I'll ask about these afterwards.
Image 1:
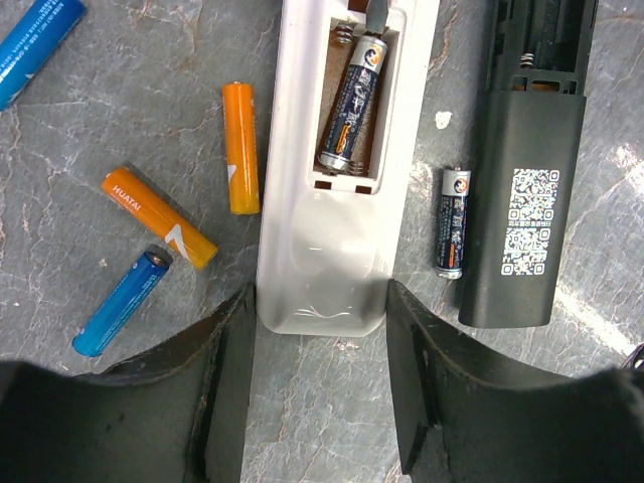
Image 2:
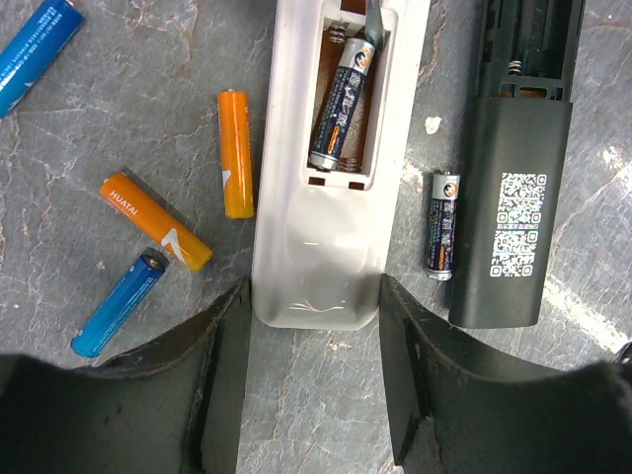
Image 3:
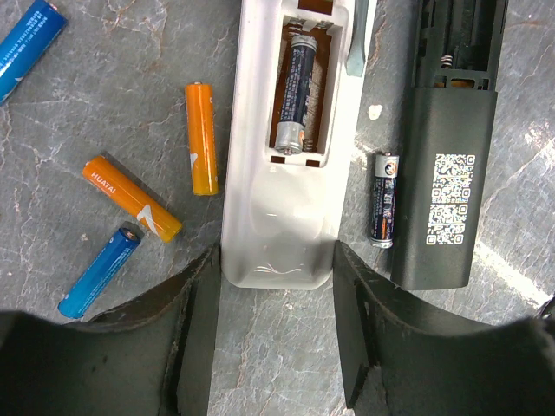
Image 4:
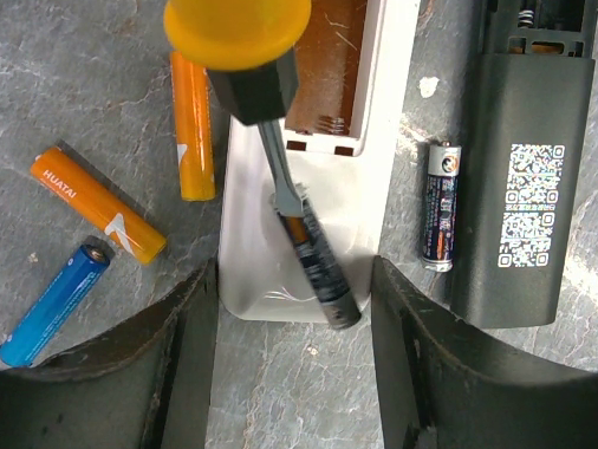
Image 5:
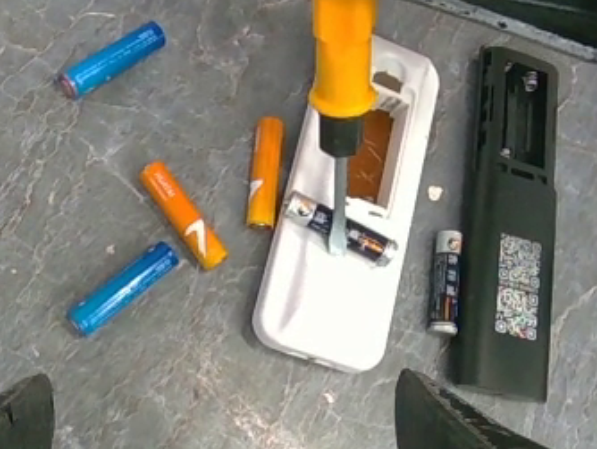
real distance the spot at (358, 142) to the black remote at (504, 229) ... 0.102 m
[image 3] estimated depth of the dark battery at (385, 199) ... 0.150 m
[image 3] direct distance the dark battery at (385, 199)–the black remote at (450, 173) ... 0.029 m
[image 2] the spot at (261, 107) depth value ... 0.139 m
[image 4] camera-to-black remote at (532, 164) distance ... 0.145 m
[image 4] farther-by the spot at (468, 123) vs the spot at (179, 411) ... 0.056 m
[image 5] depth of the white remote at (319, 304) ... 0.248 m
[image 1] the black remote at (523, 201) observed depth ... 0.145 m
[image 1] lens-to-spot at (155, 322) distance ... 0.149 m
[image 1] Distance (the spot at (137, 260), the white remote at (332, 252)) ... 0.069 m
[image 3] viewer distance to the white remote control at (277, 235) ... 0.139 m
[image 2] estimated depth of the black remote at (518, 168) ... 0.143 m
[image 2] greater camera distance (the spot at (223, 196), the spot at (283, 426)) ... the spot at (283, 426)
